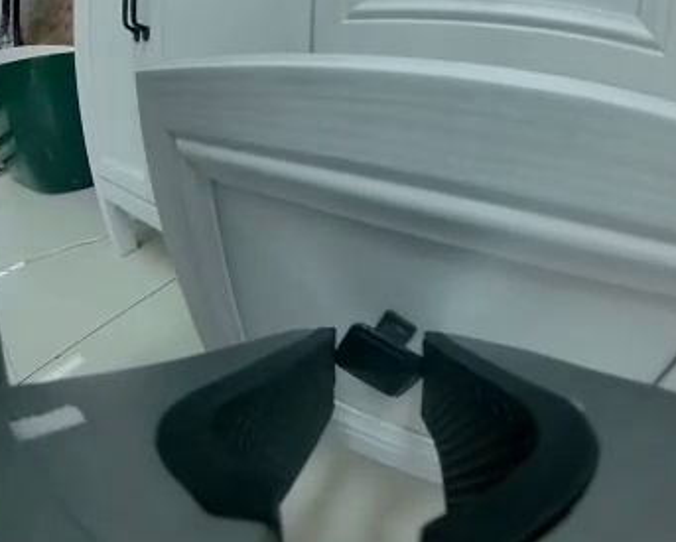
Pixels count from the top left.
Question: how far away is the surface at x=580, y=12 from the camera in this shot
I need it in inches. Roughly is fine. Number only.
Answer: 4

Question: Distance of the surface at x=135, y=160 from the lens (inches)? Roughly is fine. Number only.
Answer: 18

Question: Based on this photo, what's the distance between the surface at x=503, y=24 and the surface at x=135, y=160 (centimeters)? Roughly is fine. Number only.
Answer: 56

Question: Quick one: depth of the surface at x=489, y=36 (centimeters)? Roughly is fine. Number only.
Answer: 13

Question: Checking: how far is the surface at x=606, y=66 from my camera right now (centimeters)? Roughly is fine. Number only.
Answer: 10

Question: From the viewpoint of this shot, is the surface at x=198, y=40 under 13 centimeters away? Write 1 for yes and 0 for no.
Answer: 0

